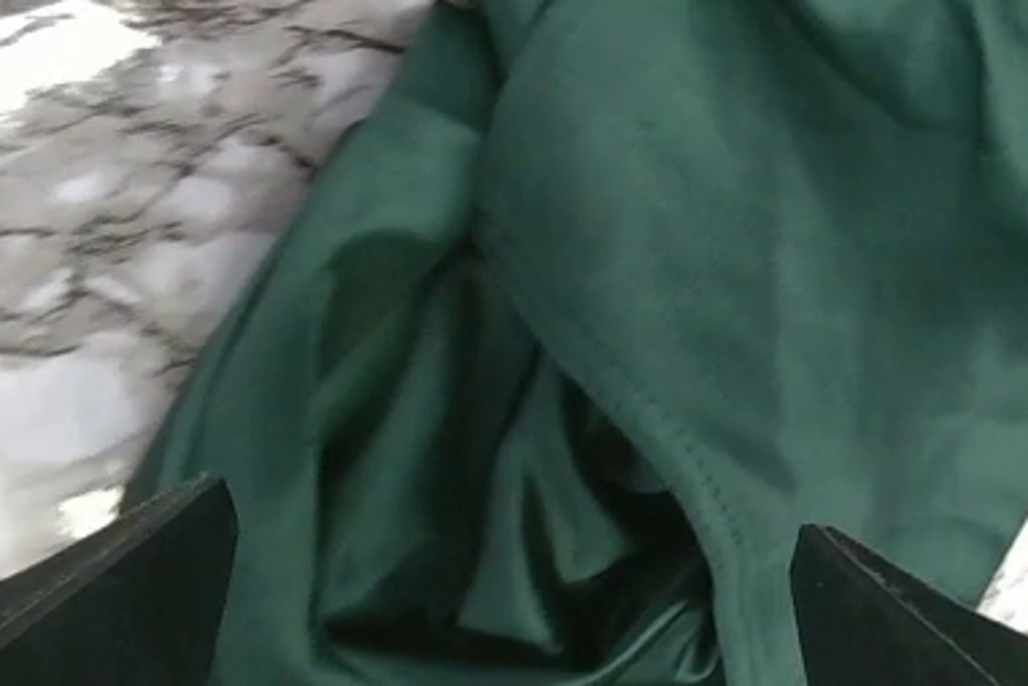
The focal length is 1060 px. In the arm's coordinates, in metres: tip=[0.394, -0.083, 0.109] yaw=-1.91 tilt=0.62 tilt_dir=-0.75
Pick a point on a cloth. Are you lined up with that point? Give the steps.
Cloth: pixel (770, 217)
Spot straight below the gripper: (417, 403)
Offset right in the picture ≈ 0.058 m
Offset up in the picture ≈ 0.040 m
Picture right, in the arm's axes = (cos(yaw), sin(yaw)) = (cos(-1.91), sin(-1.91)) = (-0.333, -0.943)
Picture up, in the arm's axes = (-sin(yaw), cos(yaw)) = (0.943, -0.333)
Move = offset right × picture right + offset up × picture up = 0.058 × (-0.333, -0.943) + 0.040 × (0.943, -0.333) = (0.018, -0.068) m
Target = tip + move = (0.394, -0.083) + (0.018, -0.068) = (0.412, -0.151) m
Length of the move = √(0.018² + (-0.068)²) = 0.070 m
Lined up (within 0.02 m)? 0.070 ≥ 0.02, so no
